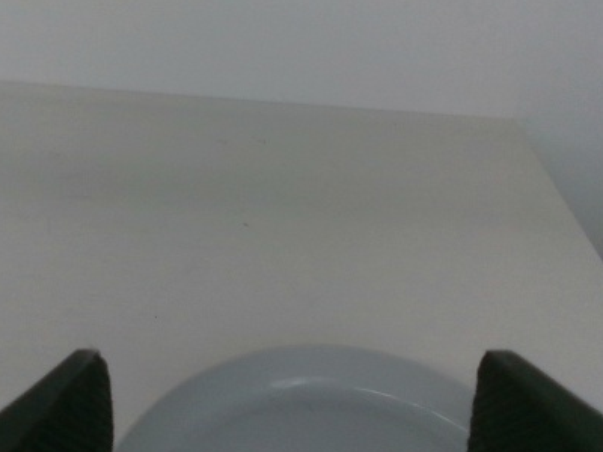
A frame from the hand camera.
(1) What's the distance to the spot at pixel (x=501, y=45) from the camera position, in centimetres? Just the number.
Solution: 61.6
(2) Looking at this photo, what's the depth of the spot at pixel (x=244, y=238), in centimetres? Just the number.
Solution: 43.8
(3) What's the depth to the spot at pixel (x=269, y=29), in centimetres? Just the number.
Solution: 60.7
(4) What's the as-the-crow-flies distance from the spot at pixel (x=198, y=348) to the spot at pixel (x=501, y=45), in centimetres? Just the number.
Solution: 41.7
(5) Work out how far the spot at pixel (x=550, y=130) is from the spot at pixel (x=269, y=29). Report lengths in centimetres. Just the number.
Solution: 28.0
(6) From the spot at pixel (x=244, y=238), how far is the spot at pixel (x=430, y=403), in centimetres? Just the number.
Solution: 17.3
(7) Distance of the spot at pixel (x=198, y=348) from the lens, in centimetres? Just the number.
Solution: 34.5
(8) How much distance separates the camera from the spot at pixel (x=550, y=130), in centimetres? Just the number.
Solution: 65.8
